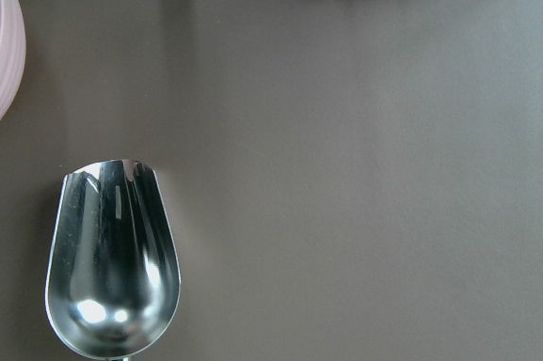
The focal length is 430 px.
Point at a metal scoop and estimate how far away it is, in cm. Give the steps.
Pixel: (113, 272)
Edge pixels: (47, 279), (178, 298)
Span in pixels = √((178 − 47)² + (298 − 279)²) = 132 px
Actual span ≈ 9.7 cm
Distance = focal length × actual span / span in pixels = 430 × 9.7 / 132 = 31.6 cm
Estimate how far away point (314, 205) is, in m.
0.352
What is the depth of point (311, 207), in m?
0.352
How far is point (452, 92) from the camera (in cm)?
35.2
